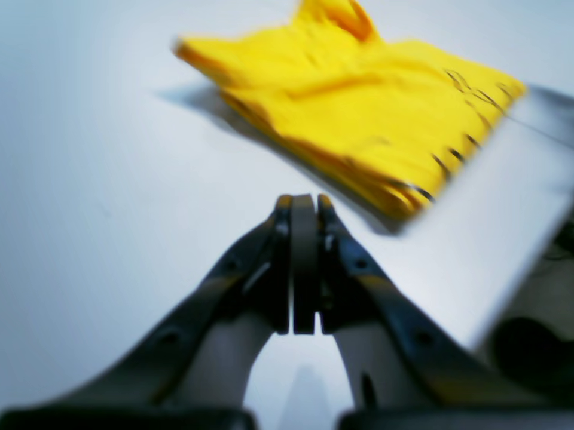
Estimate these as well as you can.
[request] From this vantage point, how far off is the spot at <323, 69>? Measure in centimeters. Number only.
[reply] 31.8
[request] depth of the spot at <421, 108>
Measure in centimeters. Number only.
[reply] 28.4
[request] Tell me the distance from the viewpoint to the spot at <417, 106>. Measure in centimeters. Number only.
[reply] 28.6
